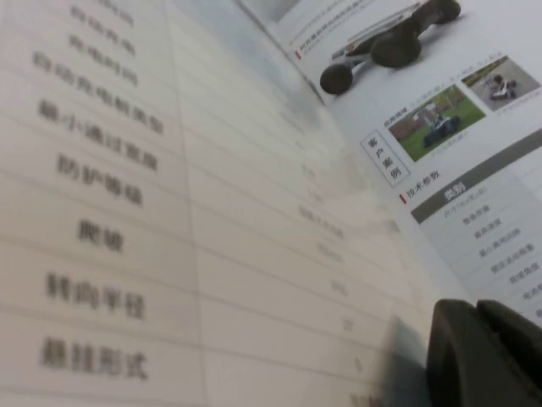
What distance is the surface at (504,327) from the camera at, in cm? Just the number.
9.6
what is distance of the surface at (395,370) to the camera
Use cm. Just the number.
11.4
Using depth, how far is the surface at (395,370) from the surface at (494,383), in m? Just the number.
0.039
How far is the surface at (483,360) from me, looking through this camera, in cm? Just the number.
8.4
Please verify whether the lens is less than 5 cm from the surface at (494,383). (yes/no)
no
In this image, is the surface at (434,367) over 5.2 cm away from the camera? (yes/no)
yes
